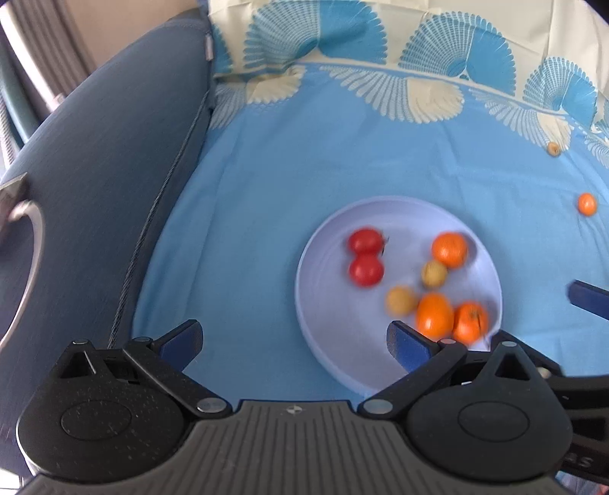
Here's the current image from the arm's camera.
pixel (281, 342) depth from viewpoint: 23.9 cm
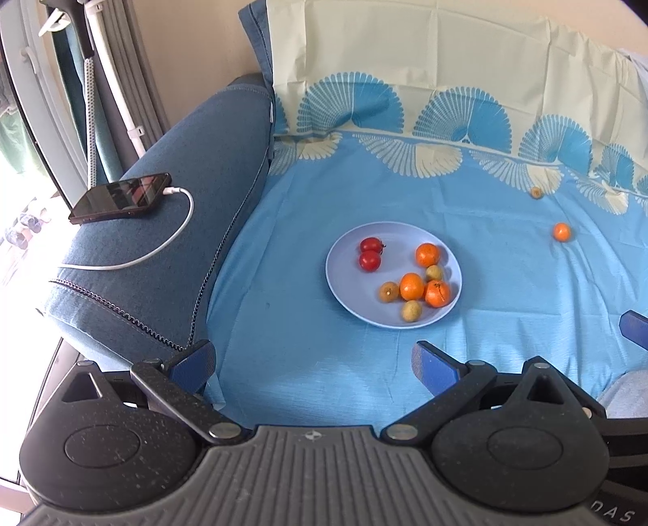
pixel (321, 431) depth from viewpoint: 6.1 cm
